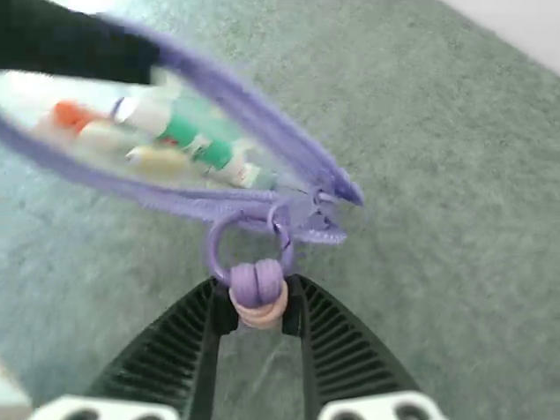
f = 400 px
### Tell me how far into the scene point x=362, y=256 sits, measured from the camera. (in inches) Digits only.
12

### Tell me how far into the scene point x=250, y=377 sits, measured from the camera. (in inches) Digits only.
10

### Tell me how far into the scene point x=100, y=276 sits, measured from the camera. (in inches) Digits only.
11

### Tell me how far into the scene point x=535, y=183 sits, measured from the camera. (in inches) Digits only.
13

### Tell me how far into the scene point x=506, y=316 sits, measured from the camera. (in inches) Digits only.
11

### Tell me how far into the scene point x=261, y=312 sits, measured from the camera. (in inches) Digits only.
5

### please estimate depth for point x=48, y=216
(in inches) Digits only.
12

### Based on this photo, what's the distance between point x=250, y=377 and point x=506, y=316? (in inches) Digits only.
7

